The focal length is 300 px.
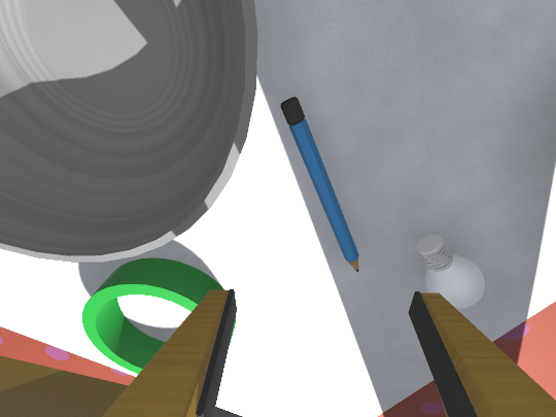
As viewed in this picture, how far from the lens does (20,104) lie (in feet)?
0.47

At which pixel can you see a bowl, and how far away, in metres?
(84,92), 0.144 metres

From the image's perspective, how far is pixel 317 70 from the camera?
13.1 centimetres

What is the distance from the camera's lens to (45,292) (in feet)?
0.72

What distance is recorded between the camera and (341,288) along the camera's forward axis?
0.614ft

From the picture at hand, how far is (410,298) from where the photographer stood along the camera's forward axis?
18.4 centimetres

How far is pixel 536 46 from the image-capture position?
0.384 feet

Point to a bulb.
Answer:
(450, 273)

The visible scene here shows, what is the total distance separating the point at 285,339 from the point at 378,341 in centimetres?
6.7

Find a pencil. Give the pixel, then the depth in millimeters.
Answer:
[319, 178], 146 millimeters

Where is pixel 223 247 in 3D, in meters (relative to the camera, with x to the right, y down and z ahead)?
(-0.032, 0.025, 0.182)

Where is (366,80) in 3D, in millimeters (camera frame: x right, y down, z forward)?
(39, -55, 131)

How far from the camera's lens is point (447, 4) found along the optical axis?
4.53 inches

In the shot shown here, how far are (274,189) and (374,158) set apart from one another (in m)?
0.05

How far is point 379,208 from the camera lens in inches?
6.22

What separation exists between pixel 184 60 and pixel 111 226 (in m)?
0.08
